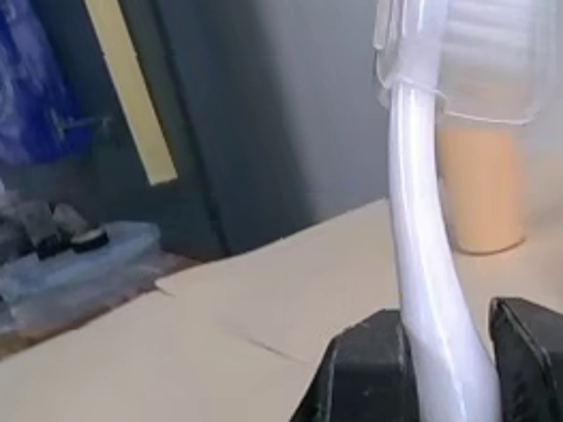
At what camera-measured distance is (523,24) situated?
13.0cm

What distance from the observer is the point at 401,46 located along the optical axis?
0.417 feet

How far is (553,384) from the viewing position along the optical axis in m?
0.069

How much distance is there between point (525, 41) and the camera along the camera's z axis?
0.129m

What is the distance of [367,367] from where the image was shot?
0.246 feet

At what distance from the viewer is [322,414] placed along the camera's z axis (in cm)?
7.0

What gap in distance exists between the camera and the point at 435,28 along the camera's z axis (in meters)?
0.127

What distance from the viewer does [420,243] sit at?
4.03 inches

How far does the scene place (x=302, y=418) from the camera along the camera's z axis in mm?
72
